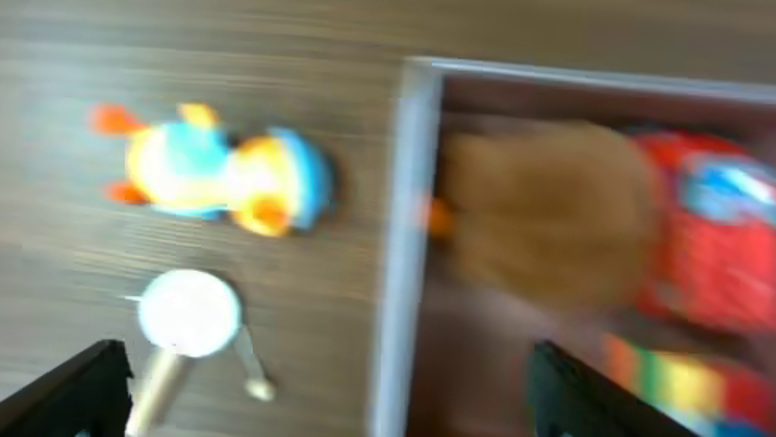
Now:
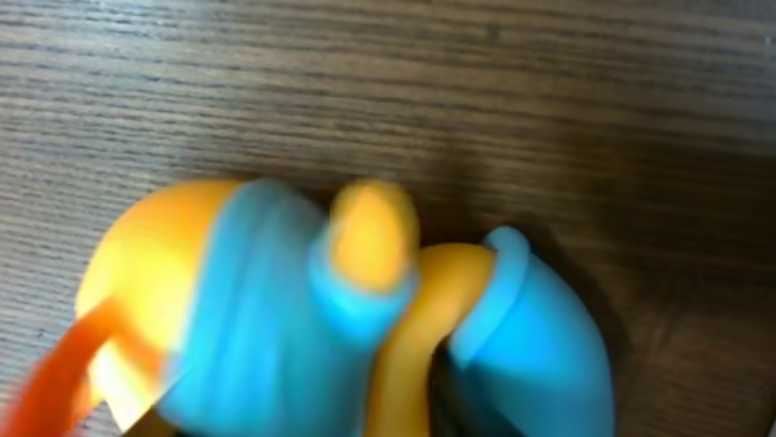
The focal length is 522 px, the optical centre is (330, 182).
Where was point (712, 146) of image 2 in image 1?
[363, 103]
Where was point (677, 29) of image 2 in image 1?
[346, 68]
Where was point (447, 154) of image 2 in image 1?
[279, 108]
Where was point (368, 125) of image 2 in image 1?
[253, 99]
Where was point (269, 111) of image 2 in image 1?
[220, 95]
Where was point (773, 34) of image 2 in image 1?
[374, 69]
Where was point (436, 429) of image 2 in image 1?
on the gripper
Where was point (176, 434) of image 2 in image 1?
on the gripper
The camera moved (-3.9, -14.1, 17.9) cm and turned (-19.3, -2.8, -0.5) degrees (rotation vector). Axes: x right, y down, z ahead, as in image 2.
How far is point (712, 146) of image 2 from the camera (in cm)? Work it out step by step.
In image 1: (363, 103)
Lens distortion: small
Corrected for the turn = (363, 103) rotated by (19.3, 2.8, 0.5) degrees = (396, -95)
Parallax in x = 396 - 712 = -316 px
Pixels from centre = 396 - 330 = 66 px
Depth = (focal length · move right - pixels from centre · move ahead) / parallax = (522 · (-3.9) - 66 · 17.9) / (-316) = (-2035.8 - 1181.4) / (-316) = -3217.2 / (-316) = 10.2 cm
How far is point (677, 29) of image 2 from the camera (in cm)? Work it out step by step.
In image 1: (346, 68)
Lens distortion: small
Corrected for the turn = (346, 68) rotated by (19.3, 2.8, 0.5) degrees = (378, -140)
Parallax in x = 378 - 677 = -299 px
Pixels from centre = 378 - 330 = 48 px
Depth = (focal length · move right - pixels from centre · move ahead) / parallax = (522 · (-3.9) - 48 · 17.9) / (-299) = (-2035.8 - 859.2) / (-299) = -2895 / (-299) = 9.7 cm
